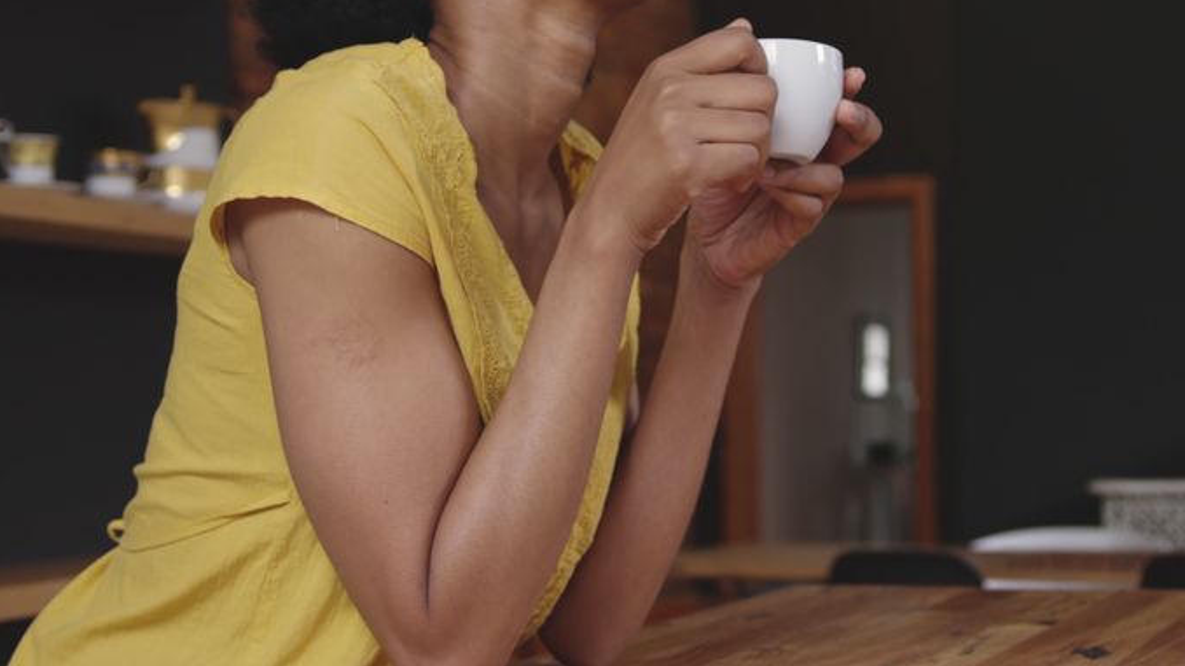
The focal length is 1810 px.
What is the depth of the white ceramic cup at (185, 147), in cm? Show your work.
Endpoints: (158, 145), (220, 149)
Actual size ≈ 10.9 cm
Apparent size = √((220 - 158)² + (149 - 145)²) = 62 px
Distance = focal length · actual size / apparent size = 1810 · 10.9 / 62 = 318.2 cm
